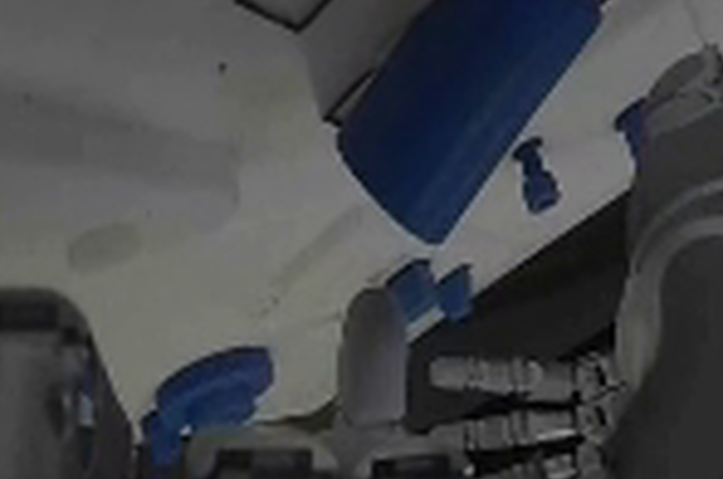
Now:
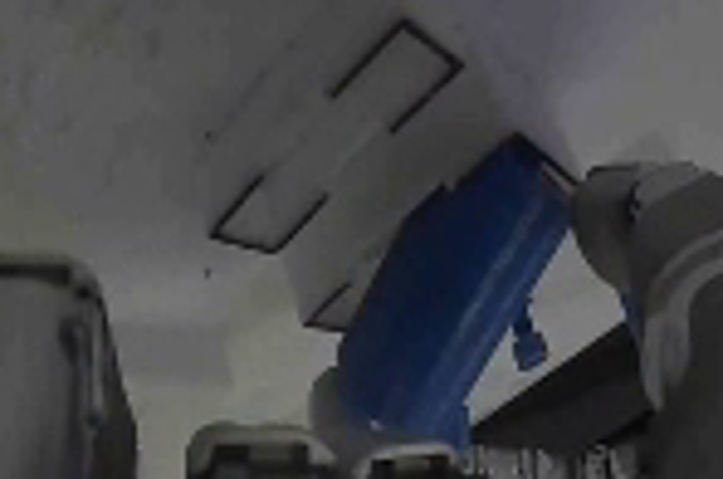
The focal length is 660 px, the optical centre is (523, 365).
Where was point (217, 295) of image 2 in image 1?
[231, 101]
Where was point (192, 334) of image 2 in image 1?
[202, 146]
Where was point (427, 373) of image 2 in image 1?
[455, 153]
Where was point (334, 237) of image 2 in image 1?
[360, 17]
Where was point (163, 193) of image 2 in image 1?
out of view
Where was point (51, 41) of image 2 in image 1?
out of view
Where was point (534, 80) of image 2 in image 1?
out of view
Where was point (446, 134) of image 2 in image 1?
out of view
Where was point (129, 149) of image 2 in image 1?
out of view
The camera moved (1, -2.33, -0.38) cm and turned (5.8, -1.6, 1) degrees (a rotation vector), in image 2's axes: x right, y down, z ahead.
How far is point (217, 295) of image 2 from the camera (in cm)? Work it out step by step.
Same point in image 1: (231, 101)
Lens distortion: too large to triangulate
Depth ≈ 16.5 cm
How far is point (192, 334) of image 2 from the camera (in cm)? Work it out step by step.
Same point in image 1: (202, 146)
Lens distortion: too large to triangulate
Depth ≈ 17.3 cm
